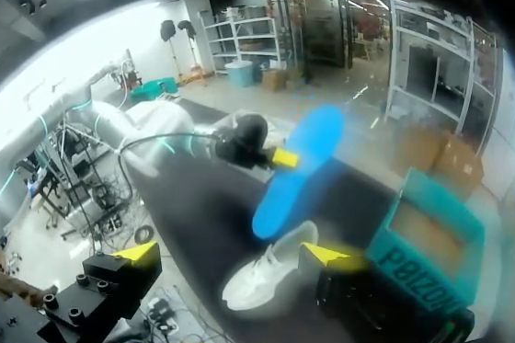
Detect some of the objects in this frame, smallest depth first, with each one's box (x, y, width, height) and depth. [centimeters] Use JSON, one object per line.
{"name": "white shoe", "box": [222, 221, 97, 90], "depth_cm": 36.8}
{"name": "teal box", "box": [130, 77, 48, 26], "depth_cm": 160.8}
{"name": "cardboard box", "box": [262, 70, 25, 22], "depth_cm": 315.3}
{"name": "light blue storage bin", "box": [225, 61, 29, 26], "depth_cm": 354.1}

